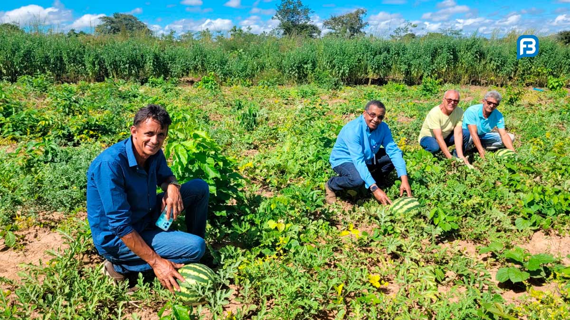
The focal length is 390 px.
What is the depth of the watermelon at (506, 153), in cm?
578.9
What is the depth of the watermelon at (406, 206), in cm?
424.6
